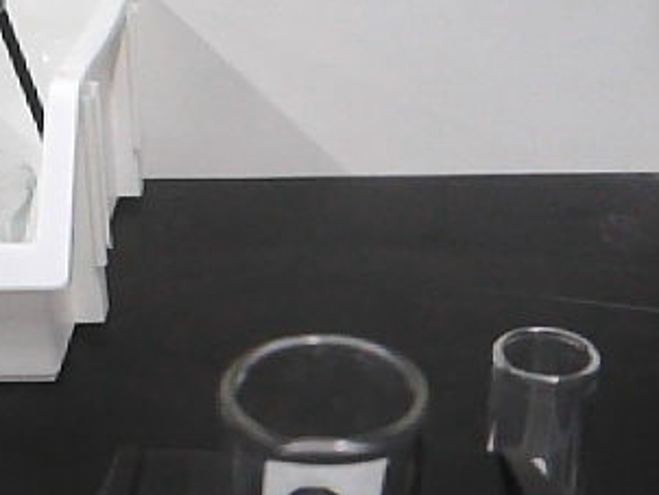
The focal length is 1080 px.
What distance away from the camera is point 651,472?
38.0cm

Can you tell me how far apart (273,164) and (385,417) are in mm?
529

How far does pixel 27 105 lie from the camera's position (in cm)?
49.5

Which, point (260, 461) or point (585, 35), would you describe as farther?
point (585, 35)

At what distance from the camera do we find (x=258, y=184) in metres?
0.609

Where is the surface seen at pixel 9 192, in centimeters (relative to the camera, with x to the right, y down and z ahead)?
(-14.6, -2.5, 49.1)

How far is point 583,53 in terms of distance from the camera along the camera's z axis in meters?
0.600

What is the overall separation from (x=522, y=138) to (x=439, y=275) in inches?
5.71

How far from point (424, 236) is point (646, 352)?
0.452 feet

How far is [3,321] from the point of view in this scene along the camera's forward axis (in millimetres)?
403

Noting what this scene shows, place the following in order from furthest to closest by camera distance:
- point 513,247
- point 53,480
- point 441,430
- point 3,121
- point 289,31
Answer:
point 289,31 > point 513,247 > point 3,121 > point 441,430 > point 53,480

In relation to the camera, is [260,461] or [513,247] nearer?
[260,461]

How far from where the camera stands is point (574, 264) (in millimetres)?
522

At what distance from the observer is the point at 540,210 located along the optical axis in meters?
0.579

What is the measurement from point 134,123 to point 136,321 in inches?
5.89

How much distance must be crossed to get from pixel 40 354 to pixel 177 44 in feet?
0.758

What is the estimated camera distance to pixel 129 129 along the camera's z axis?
57.2cm

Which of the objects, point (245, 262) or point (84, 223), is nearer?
point (84, 223)

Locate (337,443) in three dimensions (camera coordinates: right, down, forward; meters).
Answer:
(0.001, 0.017, 0.093)

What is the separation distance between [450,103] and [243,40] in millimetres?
121

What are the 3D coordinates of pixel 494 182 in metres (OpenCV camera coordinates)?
(0.094, -0.037, 0.616)

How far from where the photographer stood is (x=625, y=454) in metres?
0.389

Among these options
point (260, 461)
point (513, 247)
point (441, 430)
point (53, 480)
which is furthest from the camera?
point (513, 247)
